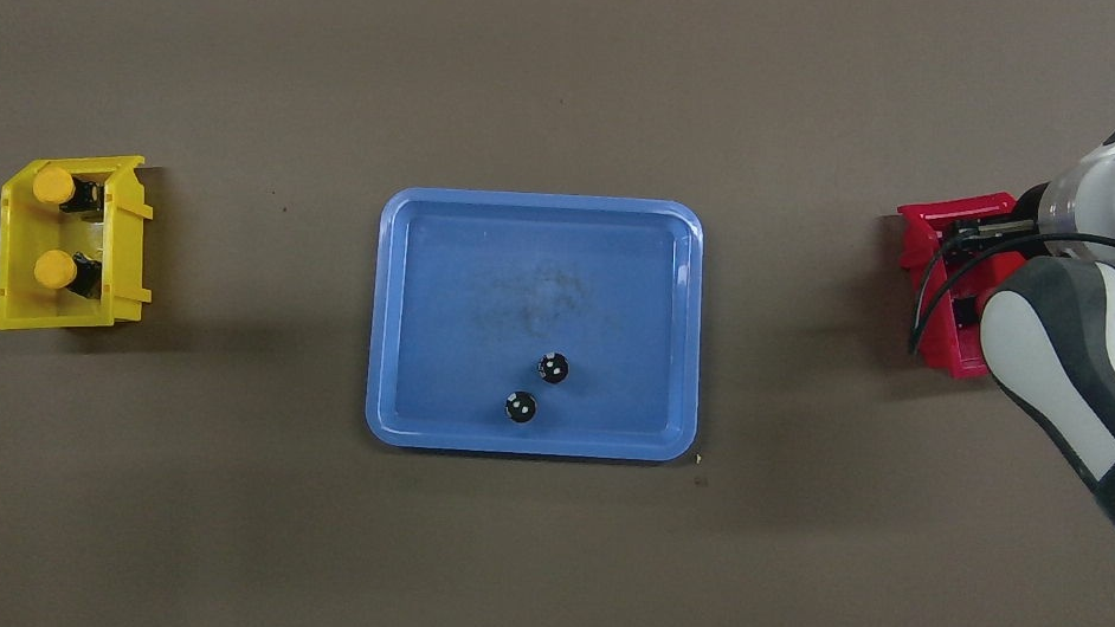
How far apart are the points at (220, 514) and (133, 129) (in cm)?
42.1
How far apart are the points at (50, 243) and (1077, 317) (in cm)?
90.1
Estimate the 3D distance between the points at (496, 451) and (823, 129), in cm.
48.8
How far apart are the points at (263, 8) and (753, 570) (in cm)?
79.0
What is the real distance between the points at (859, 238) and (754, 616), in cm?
40.5
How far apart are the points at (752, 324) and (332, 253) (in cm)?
45.1
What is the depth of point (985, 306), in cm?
54.6
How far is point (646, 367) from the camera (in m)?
0.845
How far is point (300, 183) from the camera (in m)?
0.875
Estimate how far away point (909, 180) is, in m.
0.873
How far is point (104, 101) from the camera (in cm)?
88.1
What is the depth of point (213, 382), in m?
0.842
